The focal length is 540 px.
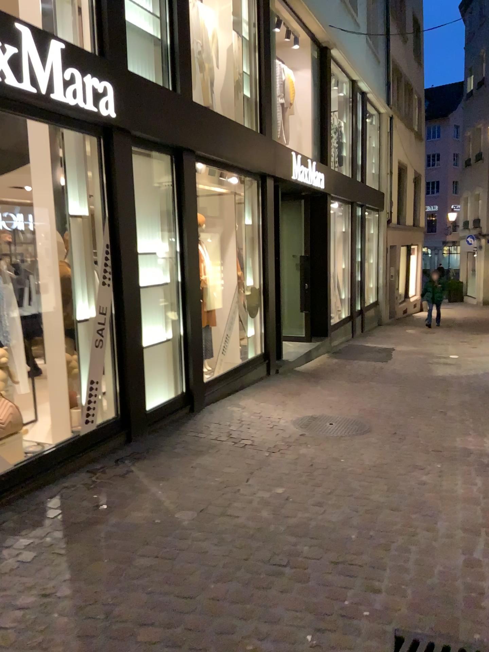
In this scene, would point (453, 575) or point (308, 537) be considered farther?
point (308, 537)

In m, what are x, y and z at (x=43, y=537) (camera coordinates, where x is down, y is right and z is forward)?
(1.14, -1.05, 2.84)

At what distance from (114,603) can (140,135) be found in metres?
3.29

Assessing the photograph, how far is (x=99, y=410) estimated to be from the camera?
13.5 ft

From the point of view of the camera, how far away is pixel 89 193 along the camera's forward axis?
4.28m

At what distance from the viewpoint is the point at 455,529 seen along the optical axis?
2904mm

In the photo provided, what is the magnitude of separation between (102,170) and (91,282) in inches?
34.3

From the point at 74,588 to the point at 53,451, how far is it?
1.44 meters

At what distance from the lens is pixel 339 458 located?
4023 mm

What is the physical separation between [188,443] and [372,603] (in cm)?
232

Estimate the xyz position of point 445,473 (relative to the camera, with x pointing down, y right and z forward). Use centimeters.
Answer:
(106, 139, 372)

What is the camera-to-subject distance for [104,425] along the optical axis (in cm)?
416

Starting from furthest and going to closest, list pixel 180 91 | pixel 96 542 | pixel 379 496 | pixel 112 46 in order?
pixel 180 91
pixel 112 46
pixel 379 496
pixel 96 542

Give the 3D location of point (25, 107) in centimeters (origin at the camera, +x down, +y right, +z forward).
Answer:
(-127, -131, 324)

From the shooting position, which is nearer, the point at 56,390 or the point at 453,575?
the point at 453,575

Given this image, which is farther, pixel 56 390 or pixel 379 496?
pixel 56 390

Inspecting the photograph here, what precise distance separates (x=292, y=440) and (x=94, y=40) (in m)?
3.50

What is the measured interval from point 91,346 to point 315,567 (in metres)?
2.40

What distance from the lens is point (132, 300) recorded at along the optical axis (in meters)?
4.39

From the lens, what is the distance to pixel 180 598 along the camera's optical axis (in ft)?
7.64

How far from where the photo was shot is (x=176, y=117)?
15.2 feet

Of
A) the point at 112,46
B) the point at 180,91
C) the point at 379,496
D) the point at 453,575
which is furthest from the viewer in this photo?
the point at 180,91

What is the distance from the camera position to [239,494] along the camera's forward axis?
3.37 m
